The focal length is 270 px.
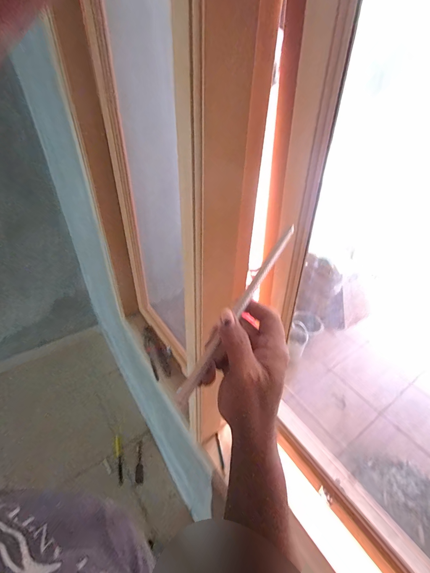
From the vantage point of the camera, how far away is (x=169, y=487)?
1289 millimetres

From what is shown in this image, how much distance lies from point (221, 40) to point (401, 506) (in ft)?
6.490

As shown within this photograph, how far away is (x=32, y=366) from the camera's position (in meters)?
1.869

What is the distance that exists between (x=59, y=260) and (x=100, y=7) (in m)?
1.456

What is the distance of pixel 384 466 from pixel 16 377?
2308mm

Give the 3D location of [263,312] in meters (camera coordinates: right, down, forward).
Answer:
(0.055, 0.029, 0.304)

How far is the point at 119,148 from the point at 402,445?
2.208 metres

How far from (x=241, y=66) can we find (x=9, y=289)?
195.7 centimetres

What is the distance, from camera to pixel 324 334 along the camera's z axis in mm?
2255

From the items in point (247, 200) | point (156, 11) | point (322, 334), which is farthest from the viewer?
point (322, 334)

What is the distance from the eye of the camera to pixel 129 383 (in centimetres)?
168.5

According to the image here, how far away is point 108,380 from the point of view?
1.853 meters

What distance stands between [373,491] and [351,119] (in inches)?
104.77

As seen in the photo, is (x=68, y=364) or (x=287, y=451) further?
(x=68, y=364)

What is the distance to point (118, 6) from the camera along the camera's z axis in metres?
0.524

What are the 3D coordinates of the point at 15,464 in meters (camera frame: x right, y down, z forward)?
(-1.150, 1.029, 1.572)

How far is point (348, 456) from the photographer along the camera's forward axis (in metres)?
1.606

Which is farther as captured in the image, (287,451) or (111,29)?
(287,451)

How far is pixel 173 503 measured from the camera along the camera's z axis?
4.059 ft

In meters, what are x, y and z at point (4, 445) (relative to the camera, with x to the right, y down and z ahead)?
(-1.266, 0.958, 1.642)

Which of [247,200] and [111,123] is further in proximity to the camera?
[111,123]

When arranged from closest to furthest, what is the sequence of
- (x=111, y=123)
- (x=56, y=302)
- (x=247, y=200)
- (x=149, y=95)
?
1. (x=247, y=200)
2. (x=149, y=95)
3. (x=111, y=123)
4. (x=56, y=302)

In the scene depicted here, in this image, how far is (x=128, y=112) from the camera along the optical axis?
647 mm
